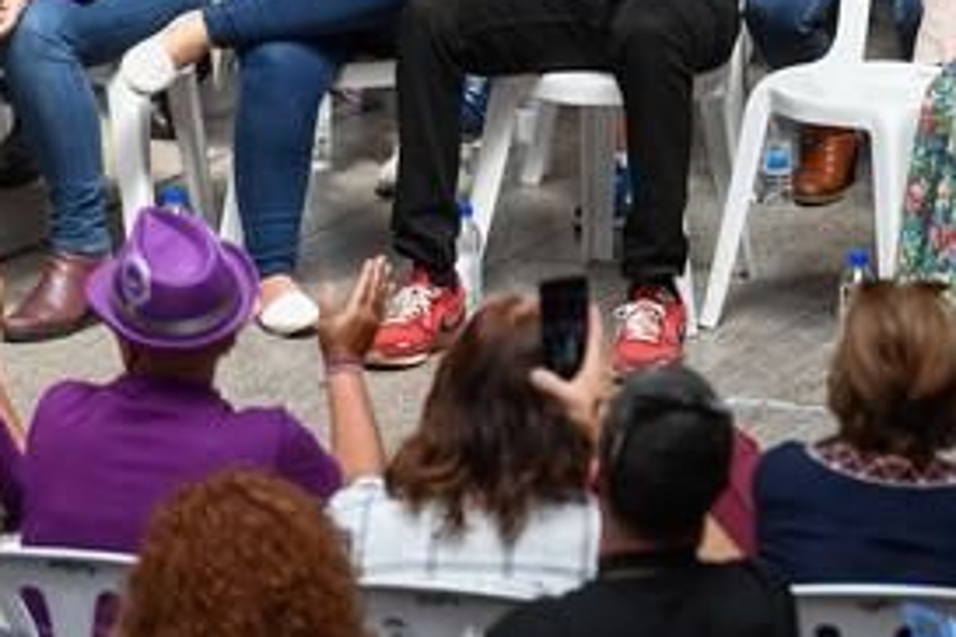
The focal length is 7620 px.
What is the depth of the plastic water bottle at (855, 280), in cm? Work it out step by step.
Opposite edges: (857, 248), (847, 315)
True size ~ 13.1 cm
Size in the image = sqrt((857 - 847)**2 + (315 - 248)**2) = 68 px
Depth = focal length * true size / size in the image = 7620 * 13.1 / 68 = 1468.0 cm
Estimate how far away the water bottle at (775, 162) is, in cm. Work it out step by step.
Opposite edges: (774, 123), (764, 200)
True size ~ 16.4 cm
Size in the image = sqrt((774 - 764)**2 + (200 - 123)**2) = 78 px
Depth = focal length * true size / size in the image = 7620 * 16.4 / 78 = 1602.2 cm
